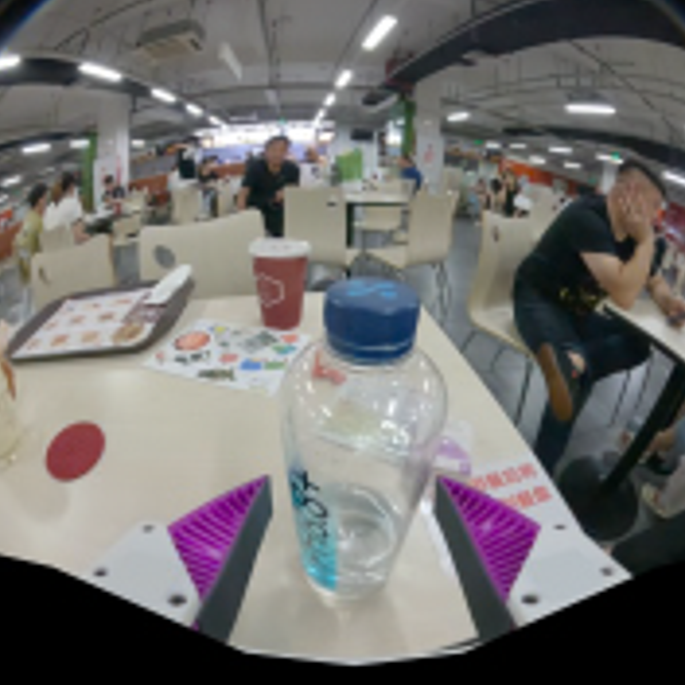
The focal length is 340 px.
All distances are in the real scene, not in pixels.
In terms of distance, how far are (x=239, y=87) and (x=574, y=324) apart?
7.37 m

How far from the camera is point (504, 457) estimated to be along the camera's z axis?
30.2cm

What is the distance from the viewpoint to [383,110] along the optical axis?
20.633 ft

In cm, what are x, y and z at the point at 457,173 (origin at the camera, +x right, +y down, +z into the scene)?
(223.9, -339.8, 589.2)

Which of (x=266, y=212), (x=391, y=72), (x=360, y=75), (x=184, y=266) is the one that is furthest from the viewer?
(x=360, y=75)

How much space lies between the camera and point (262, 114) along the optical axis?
6.23 m

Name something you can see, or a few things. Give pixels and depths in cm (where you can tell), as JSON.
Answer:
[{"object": "red cup", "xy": [282, 289], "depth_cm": 48.1}, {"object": "clear plastic water bottle", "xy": [360, 437]}, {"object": "blue cap", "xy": [375, 321], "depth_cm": 9.5}, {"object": "flat red disc", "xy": [75, 449], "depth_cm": 27.2}]

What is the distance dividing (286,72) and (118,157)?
3755 mm

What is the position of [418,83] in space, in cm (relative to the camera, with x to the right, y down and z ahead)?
(143.4, -519.8, 515.1)

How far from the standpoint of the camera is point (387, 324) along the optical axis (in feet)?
0.31

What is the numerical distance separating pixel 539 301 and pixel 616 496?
83.5 cm

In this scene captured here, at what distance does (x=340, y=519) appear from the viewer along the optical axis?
12.0 centimetres

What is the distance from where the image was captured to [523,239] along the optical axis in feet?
4.32

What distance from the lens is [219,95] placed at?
5.37 metres

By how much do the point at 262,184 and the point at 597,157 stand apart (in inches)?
290.15

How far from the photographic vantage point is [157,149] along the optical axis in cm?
573.7

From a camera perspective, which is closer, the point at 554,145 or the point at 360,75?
the point at 360,75

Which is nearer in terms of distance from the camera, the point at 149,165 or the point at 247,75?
the point at 247,75
